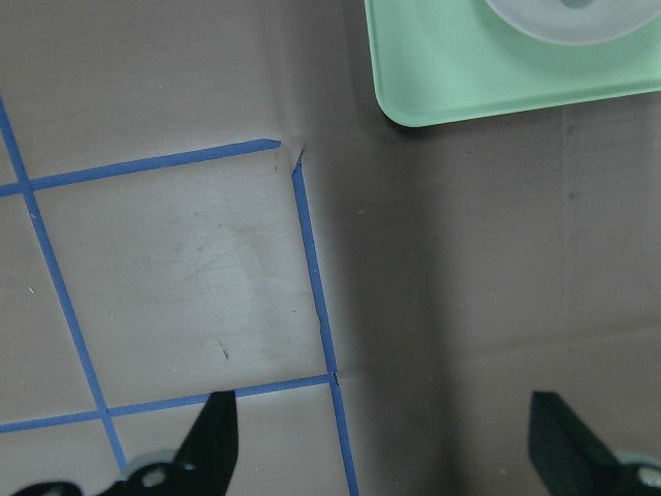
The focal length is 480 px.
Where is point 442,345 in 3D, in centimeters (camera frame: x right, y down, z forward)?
(10.4, 9.8, 48.5)

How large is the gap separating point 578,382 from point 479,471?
0.146 metres

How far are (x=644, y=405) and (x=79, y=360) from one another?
58.9 centimetres

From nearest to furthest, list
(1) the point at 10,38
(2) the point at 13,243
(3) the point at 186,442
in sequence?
(3) the point at 186,442
(1) the point at 10,38
(2) the point at 13,243

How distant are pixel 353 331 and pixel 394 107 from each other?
214mm

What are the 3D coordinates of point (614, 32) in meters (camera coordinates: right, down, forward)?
(0.227, -0.178, 0.397)

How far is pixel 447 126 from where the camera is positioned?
1.384 feet

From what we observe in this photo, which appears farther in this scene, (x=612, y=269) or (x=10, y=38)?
(x=612, y=269)

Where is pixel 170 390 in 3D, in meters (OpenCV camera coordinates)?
(-0.171, 0.145, 0.490)

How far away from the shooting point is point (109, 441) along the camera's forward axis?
0.506 meters

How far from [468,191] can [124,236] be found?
316 mm

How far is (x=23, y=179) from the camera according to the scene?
42.3 centimetres

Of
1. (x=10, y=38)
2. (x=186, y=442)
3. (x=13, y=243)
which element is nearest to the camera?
(x=186, y=442)

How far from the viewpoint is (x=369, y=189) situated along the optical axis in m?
0.436

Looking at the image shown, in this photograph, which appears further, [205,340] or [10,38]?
[205,340]

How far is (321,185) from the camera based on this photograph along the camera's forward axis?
43.3cm

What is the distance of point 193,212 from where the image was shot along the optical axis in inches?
17.17

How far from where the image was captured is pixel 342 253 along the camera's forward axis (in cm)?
45.3

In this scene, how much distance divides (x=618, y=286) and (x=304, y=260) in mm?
308

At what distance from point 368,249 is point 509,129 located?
0.539 feet

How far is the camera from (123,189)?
0.428 meters

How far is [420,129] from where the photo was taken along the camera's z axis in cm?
42.1
